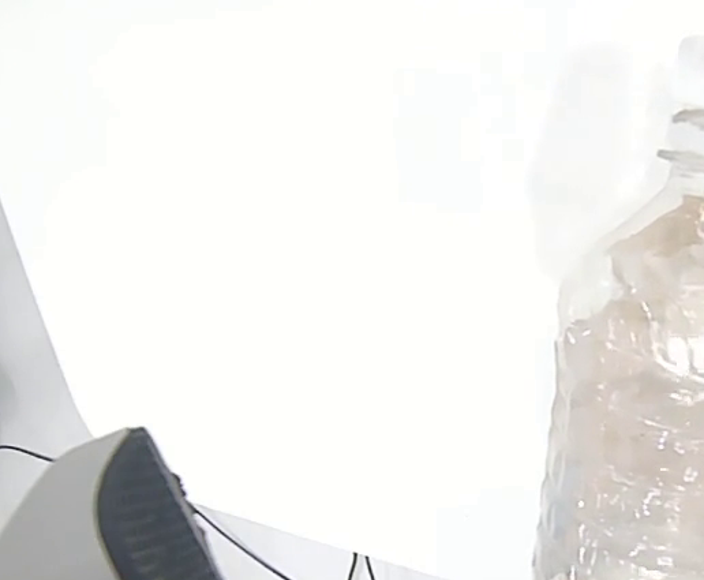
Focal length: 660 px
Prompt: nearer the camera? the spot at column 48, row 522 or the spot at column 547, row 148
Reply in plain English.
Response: The spot at column 48, row 522.

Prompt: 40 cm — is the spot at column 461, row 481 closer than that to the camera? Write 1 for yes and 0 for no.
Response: 1

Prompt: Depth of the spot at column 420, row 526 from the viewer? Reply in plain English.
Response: Maybe 25.2 cm.

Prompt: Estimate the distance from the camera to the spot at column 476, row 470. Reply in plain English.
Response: I'd estimate 22.7 cm.

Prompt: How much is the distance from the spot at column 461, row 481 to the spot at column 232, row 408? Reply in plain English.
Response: It's about 11.4 cm.

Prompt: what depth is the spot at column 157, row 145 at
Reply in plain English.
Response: Looks like 27.7 cm.

